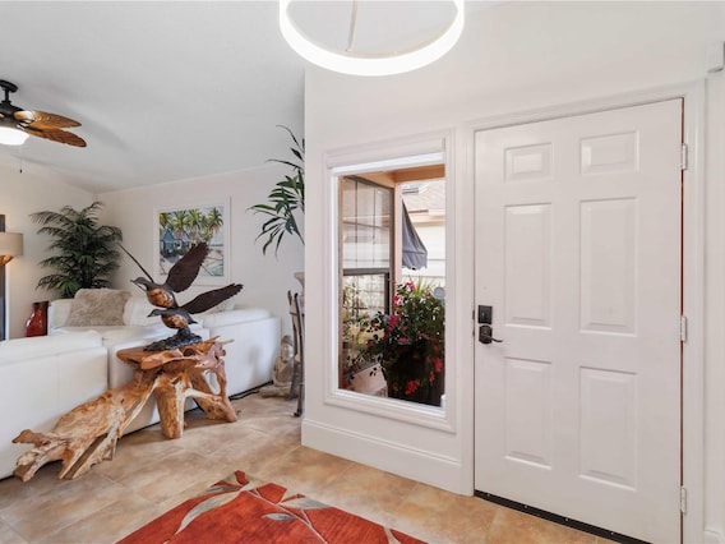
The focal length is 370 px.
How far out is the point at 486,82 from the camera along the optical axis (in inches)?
76.6

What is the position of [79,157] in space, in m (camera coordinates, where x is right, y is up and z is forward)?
(-3.73, 1.51, 5.01)

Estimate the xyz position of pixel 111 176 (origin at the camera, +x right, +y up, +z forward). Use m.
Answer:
(-3.67, 1.39, 5.53)

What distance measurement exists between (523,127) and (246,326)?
3.10 m

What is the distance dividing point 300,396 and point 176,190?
12.3 feet

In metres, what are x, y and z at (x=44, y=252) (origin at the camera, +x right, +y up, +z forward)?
(-4.84, 0.30, 5.80)

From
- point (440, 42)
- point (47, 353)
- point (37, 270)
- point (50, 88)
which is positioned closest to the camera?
point (440, 42)

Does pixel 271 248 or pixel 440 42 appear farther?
pixel 271 248

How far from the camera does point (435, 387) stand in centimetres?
251

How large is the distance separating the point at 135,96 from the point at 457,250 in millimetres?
3249

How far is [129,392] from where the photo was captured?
103 inches

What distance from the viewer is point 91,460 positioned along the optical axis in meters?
2.35

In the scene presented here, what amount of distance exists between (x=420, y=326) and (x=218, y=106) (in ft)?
8.81

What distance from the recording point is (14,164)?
545 cm

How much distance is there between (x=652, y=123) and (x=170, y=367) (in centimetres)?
323

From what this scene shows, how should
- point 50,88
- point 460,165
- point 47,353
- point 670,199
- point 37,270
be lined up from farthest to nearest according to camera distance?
point 37,270, point 50,88, point 47,353, point 460,165, point 670,199

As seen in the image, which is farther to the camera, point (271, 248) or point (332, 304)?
point (271, 248)

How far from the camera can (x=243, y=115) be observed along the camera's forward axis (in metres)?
3.50

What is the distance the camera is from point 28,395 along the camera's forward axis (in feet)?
7.63

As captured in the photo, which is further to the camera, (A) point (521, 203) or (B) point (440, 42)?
(A) point (521, 203)

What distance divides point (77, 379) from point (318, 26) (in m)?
2.79

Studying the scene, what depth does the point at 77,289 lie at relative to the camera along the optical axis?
5672 mm

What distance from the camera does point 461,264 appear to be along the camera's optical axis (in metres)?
2.03
